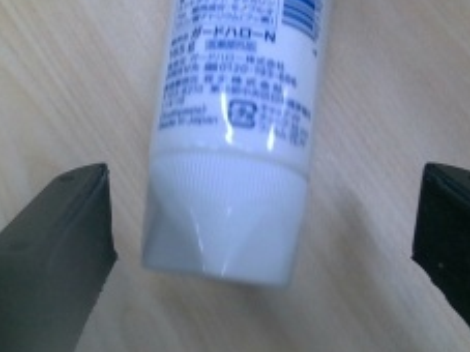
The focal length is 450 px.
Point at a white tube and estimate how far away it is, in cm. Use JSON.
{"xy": [230, 148], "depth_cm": 9.5}
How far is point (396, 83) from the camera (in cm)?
13.8
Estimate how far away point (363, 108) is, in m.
0.137
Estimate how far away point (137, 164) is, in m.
0.136
